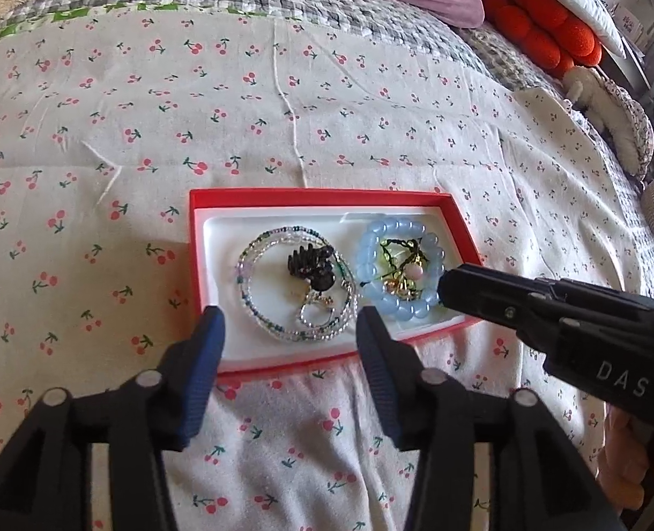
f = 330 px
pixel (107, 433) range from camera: 6 centimetres.
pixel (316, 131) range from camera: 26 centimetres.
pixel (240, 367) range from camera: 13 centimetres.
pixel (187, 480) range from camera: 14 centimetres.
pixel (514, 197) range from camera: 35 centimetres.
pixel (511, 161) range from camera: 37 centimetres.
